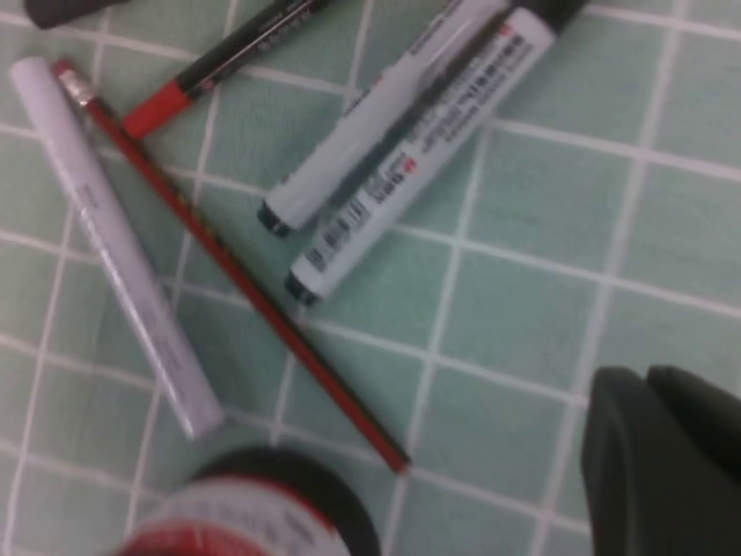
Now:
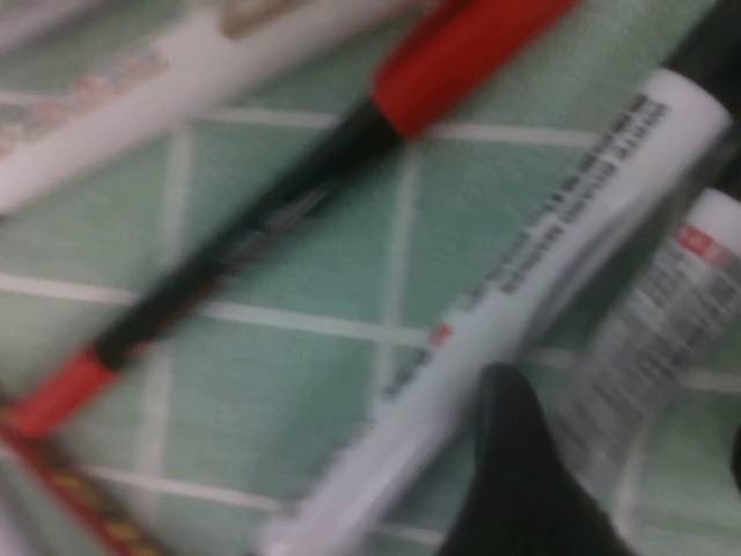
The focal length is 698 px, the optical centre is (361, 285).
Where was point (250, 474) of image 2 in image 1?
[260, 173]
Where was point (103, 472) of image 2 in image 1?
[173, 168]
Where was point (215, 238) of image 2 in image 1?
[257, 18]
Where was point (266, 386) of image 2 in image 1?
[275, 119]
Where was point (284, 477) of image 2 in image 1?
[280, 176]
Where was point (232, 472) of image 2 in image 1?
[249, 171]
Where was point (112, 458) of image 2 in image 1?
[177, 160]
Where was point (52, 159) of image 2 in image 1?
out of view
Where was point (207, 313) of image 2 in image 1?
[245, 72]
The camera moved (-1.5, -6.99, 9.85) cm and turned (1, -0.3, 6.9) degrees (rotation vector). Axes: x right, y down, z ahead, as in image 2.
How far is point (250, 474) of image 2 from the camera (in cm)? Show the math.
In image 1: (260, 173)
Lens distortion: small
With the camera's turn undone = (260, 173) rotated by (-1, 0.3, -6.9) degrees = (252, 198)
Disparity in y = 198 - 474 = -276 px
Pixels from centre = 198 - 285 = -87 px
Depth = (focal length * move down - pixels from centre * move ahead) / disparity = (698 * (-6.99) - (-87) * 9.85) / (-276) = (-4879.02 - (-856.95)) / (-276) = -4022.07 / (-276) = 14.6 cm
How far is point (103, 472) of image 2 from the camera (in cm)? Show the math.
In image 1: (173, 168)
Lens distortion: small
With the camera's turn undone = (173, 168) rotated by (-1, 0.3, -6.9) degrees = (165, 204)
Disparity in y = 204 - 472 = -268 px
Pixels from centre = 204 - 285 = -81 px
Depth = (focal length * move down - pixels from centre * move ahead) / disparity = (698 * (-6.99) - (-81) * 9.85) / (-268) = (-4879.02 - (-797.85)) / (-268) = -4081.17 / (-268) = 15.2 cm
